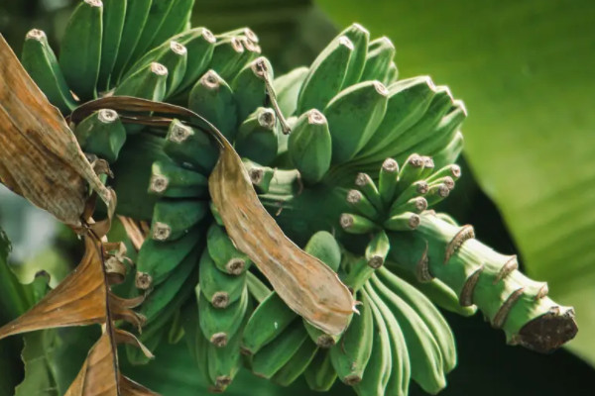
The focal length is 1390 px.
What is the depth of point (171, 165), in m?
1.376
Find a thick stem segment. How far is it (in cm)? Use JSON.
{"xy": [486, 283], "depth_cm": 137.1}
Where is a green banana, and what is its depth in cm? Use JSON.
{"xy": [416, 342], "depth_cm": 148.8}
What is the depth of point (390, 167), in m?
1.392
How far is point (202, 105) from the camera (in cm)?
139.5
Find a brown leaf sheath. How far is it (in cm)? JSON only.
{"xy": [278, 249], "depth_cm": 127.6}
